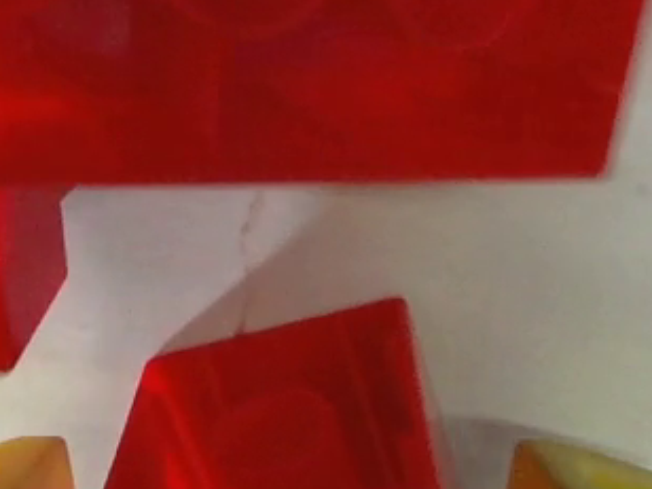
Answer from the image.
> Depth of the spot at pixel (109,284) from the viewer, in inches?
I'd say 3.7 inches.
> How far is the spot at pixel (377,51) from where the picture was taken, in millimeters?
Close to 57 millimeters.
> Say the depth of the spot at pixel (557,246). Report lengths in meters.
It's roughly 0.094 meters from the lens.
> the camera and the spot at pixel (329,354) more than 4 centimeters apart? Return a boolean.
true
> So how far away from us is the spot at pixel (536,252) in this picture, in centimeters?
9.4 centimeters from the camera.
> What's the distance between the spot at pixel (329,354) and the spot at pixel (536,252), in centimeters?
Around 2.6 centimeters.
